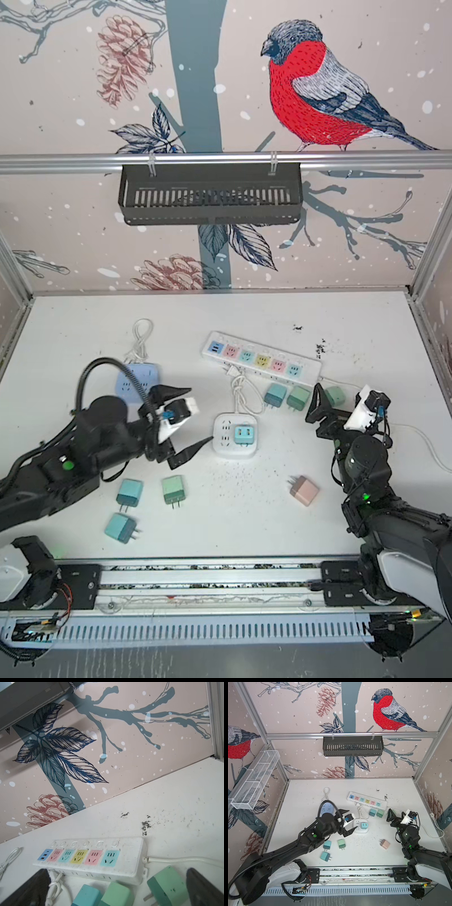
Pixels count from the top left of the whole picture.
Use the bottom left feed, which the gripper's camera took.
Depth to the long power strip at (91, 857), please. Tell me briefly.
Its depth is about 29.1cm.
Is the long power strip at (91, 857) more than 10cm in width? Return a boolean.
false
